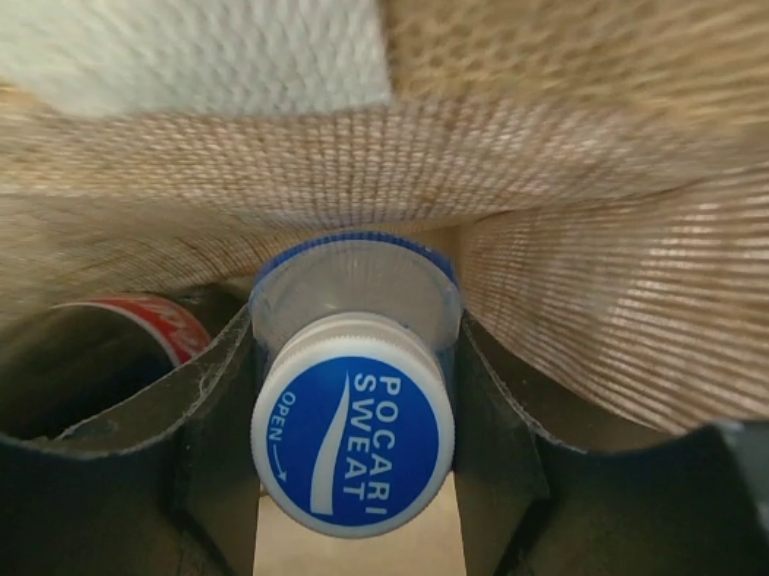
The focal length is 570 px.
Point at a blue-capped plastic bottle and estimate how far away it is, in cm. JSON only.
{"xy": [355, 312], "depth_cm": 10.6}
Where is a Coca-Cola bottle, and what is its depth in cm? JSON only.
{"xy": [69, 361], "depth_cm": 12.2}
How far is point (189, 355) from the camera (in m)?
0.158
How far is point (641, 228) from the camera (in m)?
0.107
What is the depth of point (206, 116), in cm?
7.5
